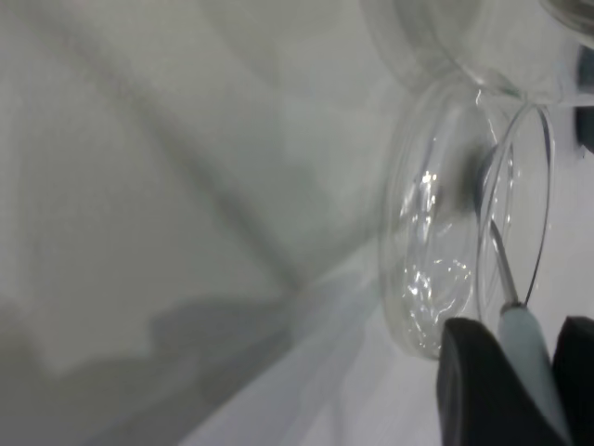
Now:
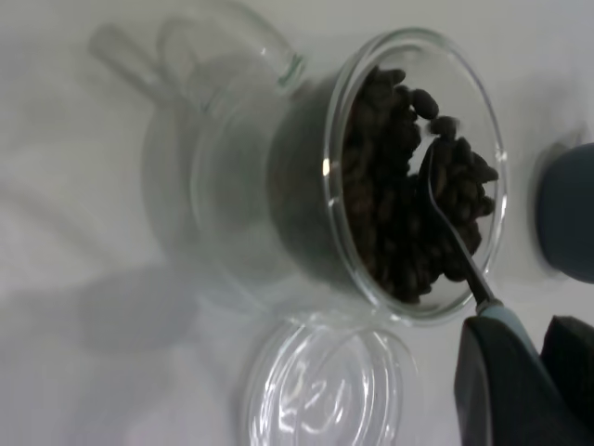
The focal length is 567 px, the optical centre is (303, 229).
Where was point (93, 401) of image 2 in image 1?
[240, 122]
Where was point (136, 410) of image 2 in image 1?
[284, 159]
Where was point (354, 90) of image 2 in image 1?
out of view
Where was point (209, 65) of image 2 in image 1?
out of view
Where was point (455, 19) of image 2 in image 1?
out of view
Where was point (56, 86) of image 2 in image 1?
out of view
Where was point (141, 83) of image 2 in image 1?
out of view
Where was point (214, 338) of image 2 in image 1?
[366, 87]
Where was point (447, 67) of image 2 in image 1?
out of view
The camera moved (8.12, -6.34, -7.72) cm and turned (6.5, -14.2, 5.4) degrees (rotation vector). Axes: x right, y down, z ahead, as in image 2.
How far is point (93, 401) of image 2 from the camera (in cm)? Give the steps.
Same point in image 1: (240, 122)
Lens distortion: small
Without the rotation = (240, 122) rotated by (-6.5, 14.2, -5.4) degrees = (374, 187)
Disparity in x = 374 − 93 = 281 px
Pixels from centre = 374 − 303 = 71 px
Depth = (focal length × move right − pixels from centre × move ahead) ÷ disparity = (567 × 8.12 − 71 × (-7.72)) ÷ 281 = (4604.04 − (-548.12)) ÷ 281 = 5152.16 ÷ 281 = 18.3 cm
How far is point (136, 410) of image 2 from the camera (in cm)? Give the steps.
Same point in image 1: (284, 159)
Lens distortion: small
Without the rotation = (284, 159) rotated by (-6.5, 14.2, -5.4) degrees = (422, 219)
Disparity in x = 422 − 136 = 286 px
Pixels from centre = 422 − 303 = 119 px
Depth = (focal length × move right − pixels from centre × move ahead) ÷ disparity = (567 × 8.12 − 119 × (-7.72)) ÷ 286 = (4604.04 − (-918.68)) ÷ 286 = 5522.72 ÷ 286 = 19.3 cm
